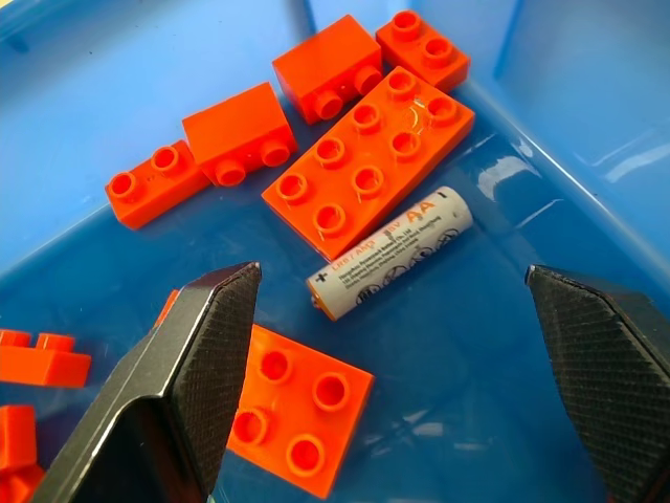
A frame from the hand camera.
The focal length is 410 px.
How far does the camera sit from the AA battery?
The camera is 11.3 centimetres from the AA battery.

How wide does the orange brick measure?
It measures about 3.2 centimetres.

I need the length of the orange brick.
I make the orange brick about 6.2 centimetres.

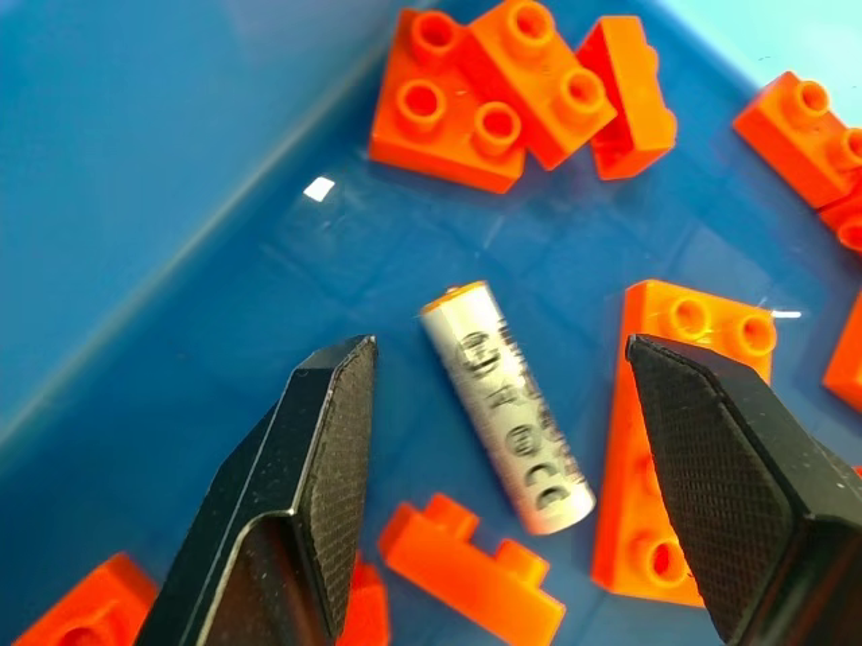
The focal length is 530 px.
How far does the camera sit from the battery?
The camera is 10.2 centimetres from the battery.

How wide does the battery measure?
It measures about 1.5 centimetres.

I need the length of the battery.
I make the battery about 5.1 centimetres.

